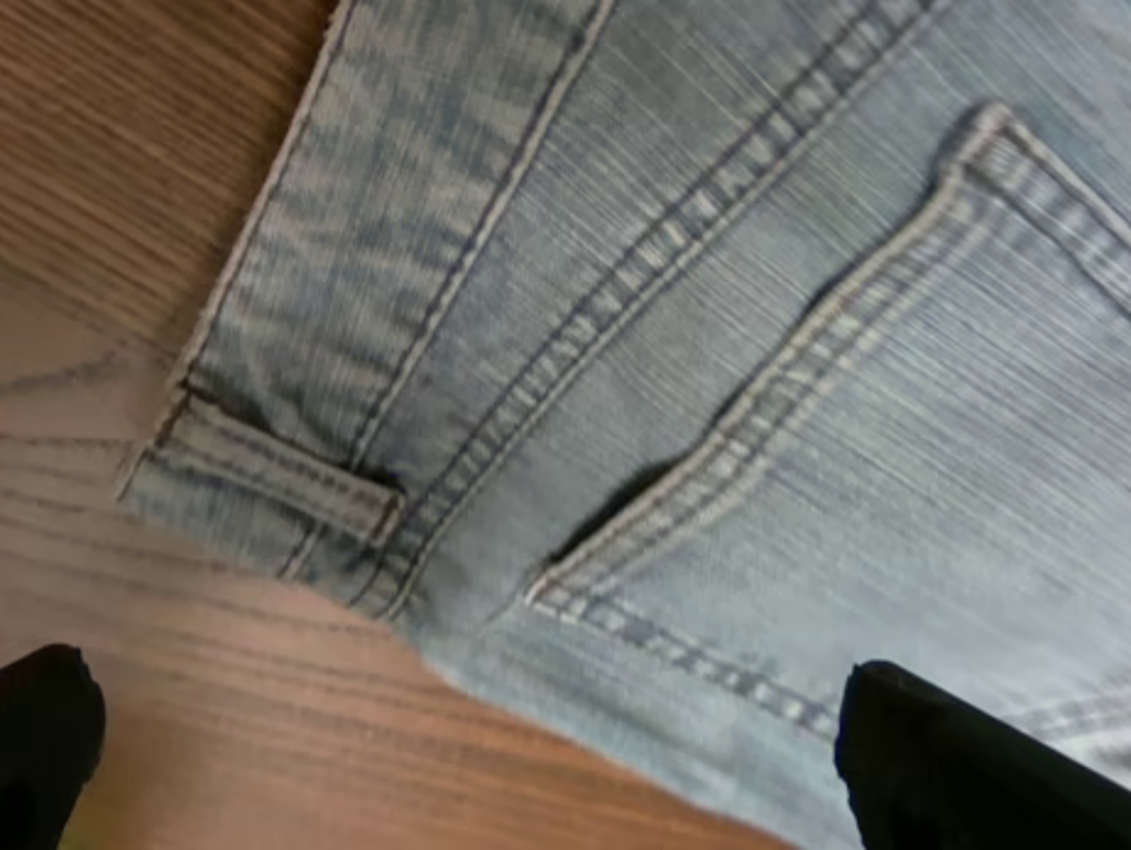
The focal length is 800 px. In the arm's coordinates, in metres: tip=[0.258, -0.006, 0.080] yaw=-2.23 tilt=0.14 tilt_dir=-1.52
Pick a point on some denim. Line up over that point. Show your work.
Denim: pixel (708, 385)
Going straight down, the gripper lands at: (426, 416)
Gap right in the image: about 0.065 m
Gap up in the image: about 0.006 m
Image right, in the arm's axes = (cos(yaw), sin(yaw)) = (cos(-2.23), sin(-2.23)) = (-0.612, -0.790)
Image up, in the arm's axes = (-sin(yaw), cos(yaw)) = (0.790, -0.612)
Move = gap right * image right + gap up * image up = 0.065 * (-0.612, -0.790) + 0.006 * (0.790, -0.612) = (-0.035, -0.055) m
New position = tip + move = (0.258, -0.006) + (-0.035, -0.055) = (0.223, -0.061) m
Length of the move = sqrt((-0.035)^2 + (-0.055)^2) = 0.065 m
Lined up before moving (within 0.02 m)? 0.065 >= 0.02, so no
